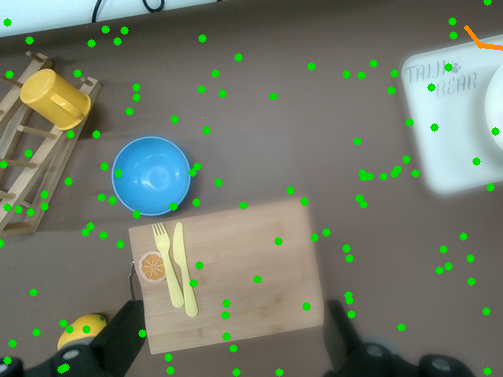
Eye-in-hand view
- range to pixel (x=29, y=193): 56 centimeters
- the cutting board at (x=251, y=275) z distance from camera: 56 centimeters
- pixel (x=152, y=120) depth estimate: 57 centimeters
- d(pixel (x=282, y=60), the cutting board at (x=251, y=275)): 40 centimeters
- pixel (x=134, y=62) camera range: 57 centimeters
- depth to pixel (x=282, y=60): 57 centimeters
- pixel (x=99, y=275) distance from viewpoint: 57 centimeters
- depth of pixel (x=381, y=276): 57 centimeters
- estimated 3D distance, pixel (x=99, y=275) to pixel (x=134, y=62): 40 centimeters
